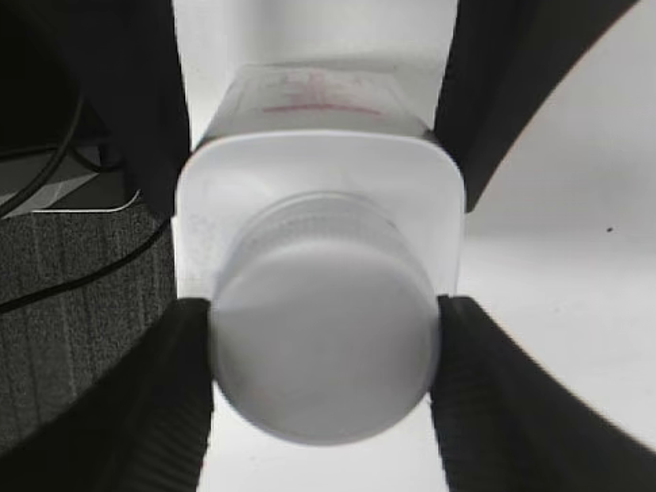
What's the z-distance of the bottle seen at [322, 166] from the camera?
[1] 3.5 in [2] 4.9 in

2

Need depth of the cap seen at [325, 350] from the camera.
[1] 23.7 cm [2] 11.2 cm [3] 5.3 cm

2

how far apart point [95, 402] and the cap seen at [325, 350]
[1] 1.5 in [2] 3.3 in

1

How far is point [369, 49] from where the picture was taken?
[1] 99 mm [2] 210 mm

2

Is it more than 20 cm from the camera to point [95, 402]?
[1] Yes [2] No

2

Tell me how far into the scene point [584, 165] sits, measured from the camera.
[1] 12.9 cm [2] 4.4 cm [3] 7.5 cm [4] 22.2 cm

4

